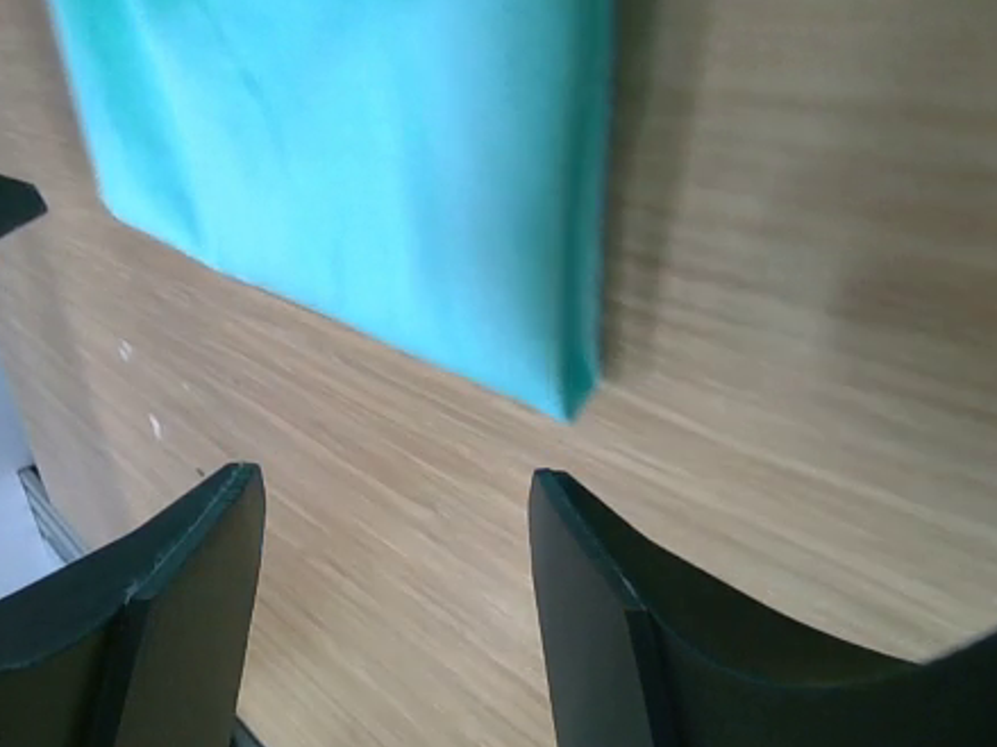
- Where does the teal cloth at (337, 37) sit laterally compared with the fingertips?
- Around 12 mm to the left.
- Give me the range from the camera to the teal cloth at (337, 37).
- Around 186 mm.
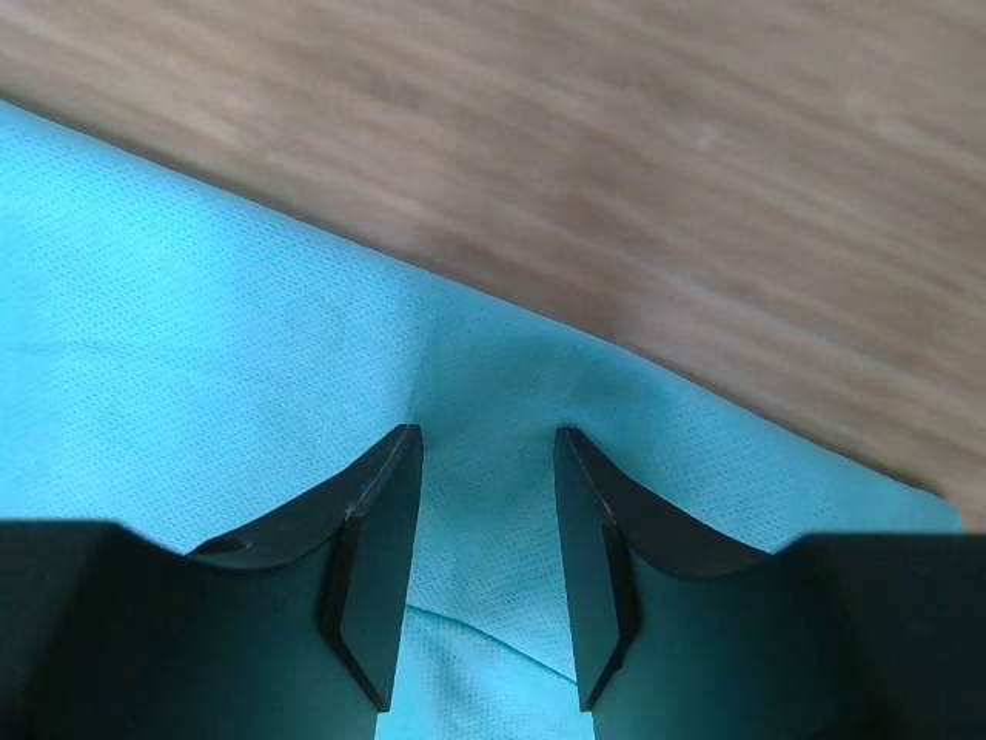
- Where does the teal cloth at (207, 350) sit laterally compared with the fingertips?
- Around 68 mm to the left.
- Give me the range from the camera to the teal cloth.
- Around 148 mm.
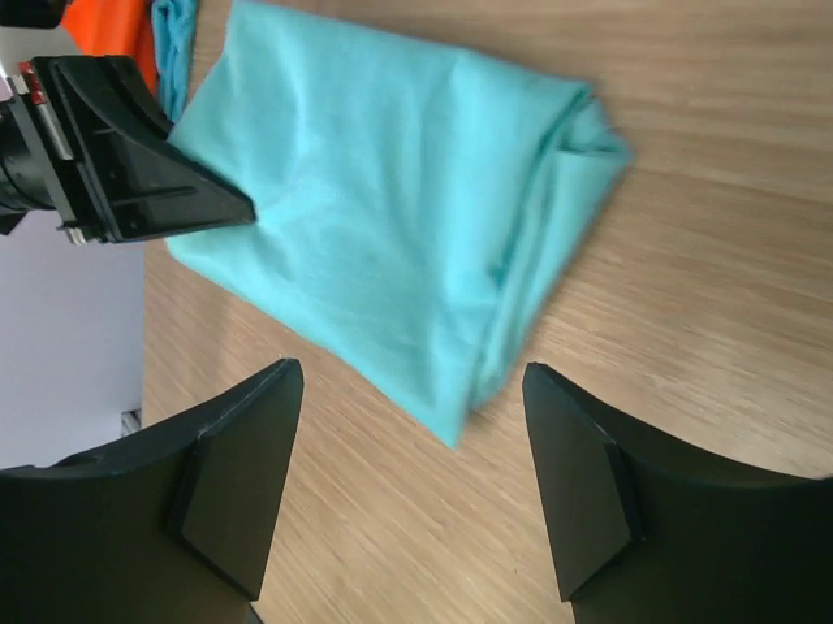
- Where does the teal cloth at (426, 181) sit laterally compared with the fingertips?
- Around 6 mm to the right.
- Give me the range from the camera to the teal cloth at (426, 181).
- Around 259 mm.
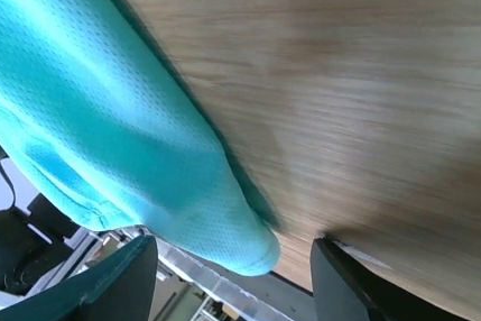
- Where does the teal cloth at (82, 104) sit laterally compared with the fingertips?
- Around 38 mm to the left.
- Give me the range from the camera to the teal cloth at (82, 104).
- Around 115 mm.
